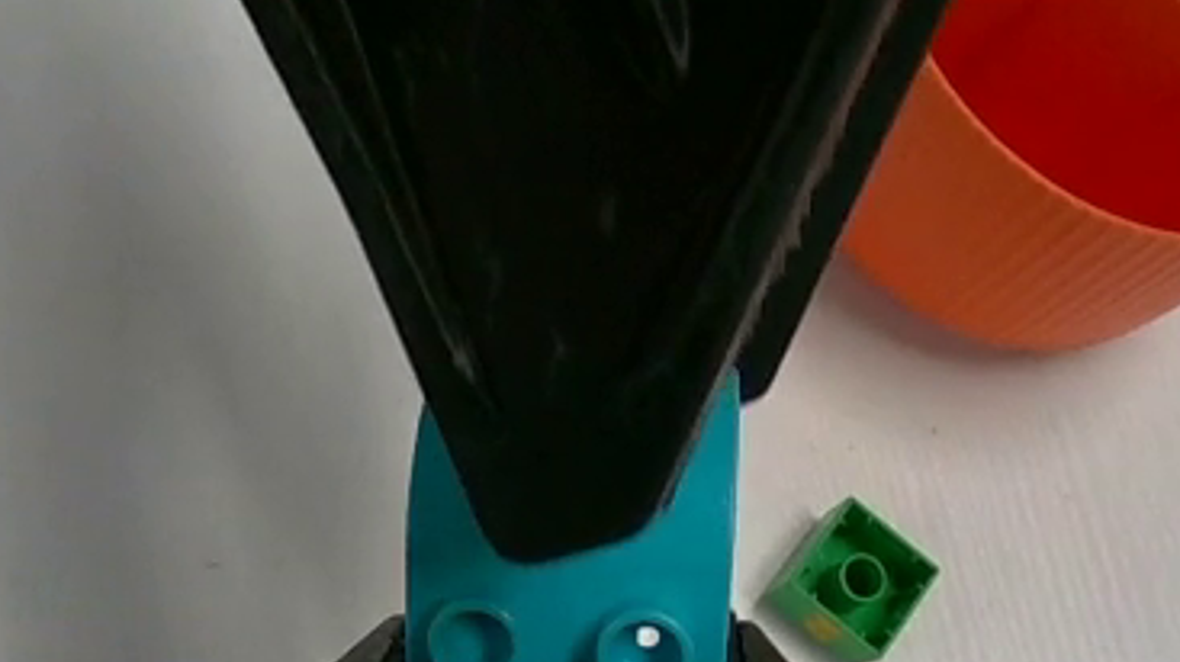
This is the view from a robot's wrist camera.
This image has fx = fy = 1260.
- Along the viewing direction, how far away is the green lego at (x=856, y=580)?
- 34.3 cm.
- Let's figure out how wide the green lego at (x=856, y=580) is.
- 3.7 cm.
